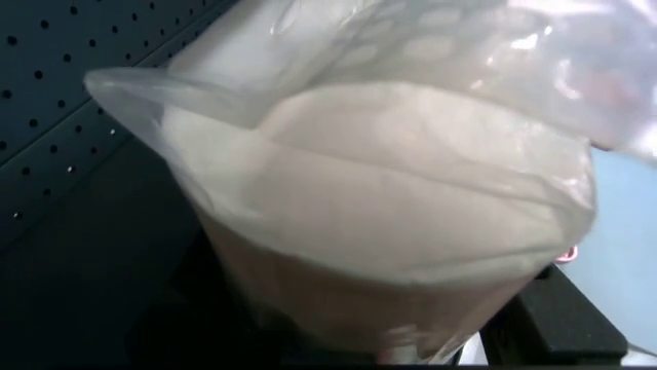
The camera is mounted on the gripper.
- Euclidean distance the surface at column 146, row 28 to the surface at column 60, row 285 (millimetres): 242
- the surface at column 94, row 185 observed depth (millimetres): 295
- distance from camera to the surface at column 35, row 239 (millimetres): 259
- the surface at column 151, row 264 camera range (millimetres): 256
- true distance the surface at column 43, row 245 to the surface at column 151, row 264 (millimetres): 85
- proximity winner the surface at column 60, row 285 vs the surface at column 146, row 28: surface at column 60, row 285
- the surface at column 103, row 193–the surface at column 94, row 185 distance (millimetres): 13
